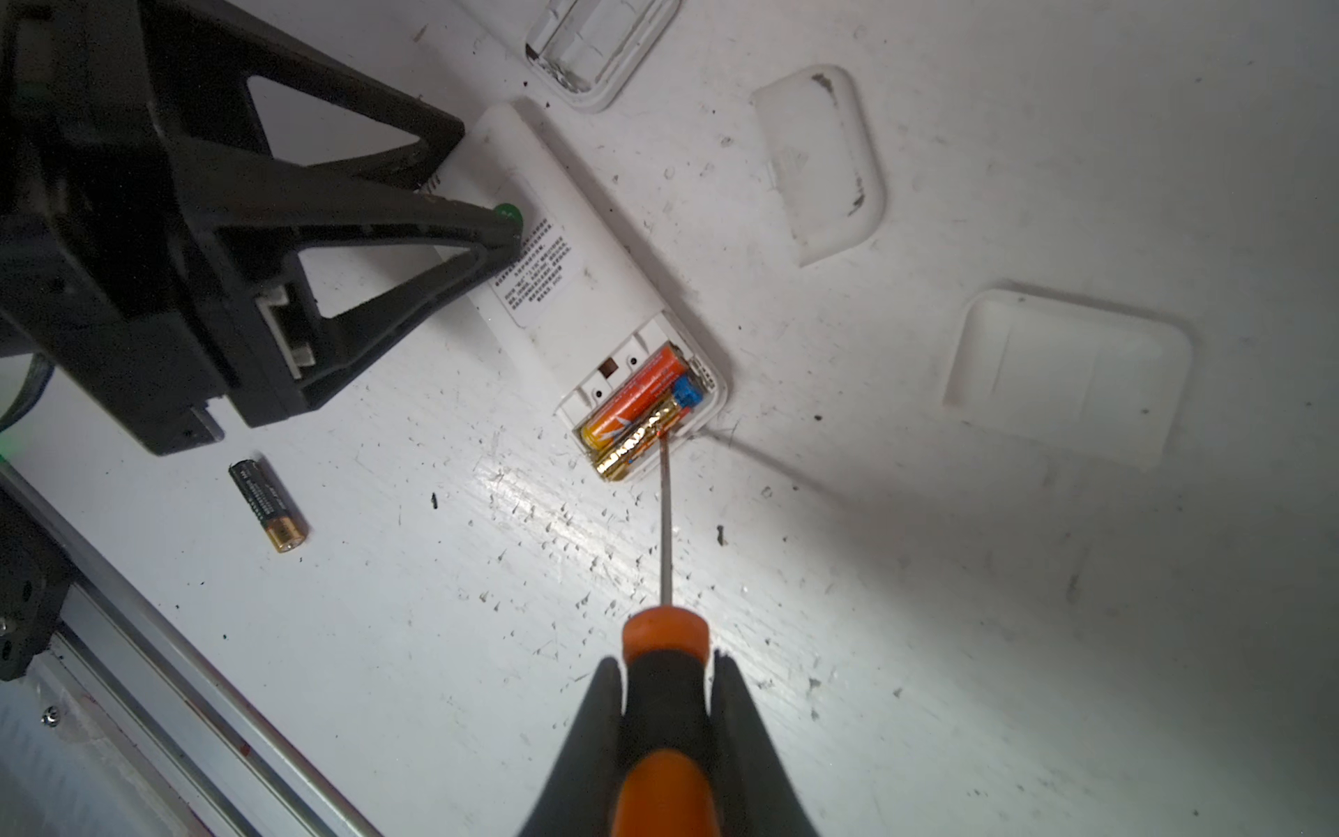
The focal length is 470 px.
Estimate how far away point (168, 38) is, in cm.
12.0
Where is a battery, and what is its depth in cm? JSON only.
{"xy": [258, 489], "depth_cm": 20.5}
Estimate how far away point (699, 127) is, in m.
0.160
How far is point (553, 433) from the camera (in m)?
0.176
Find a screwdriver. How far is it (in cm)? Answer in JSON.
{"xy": [667, 803], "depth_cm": 5.9}
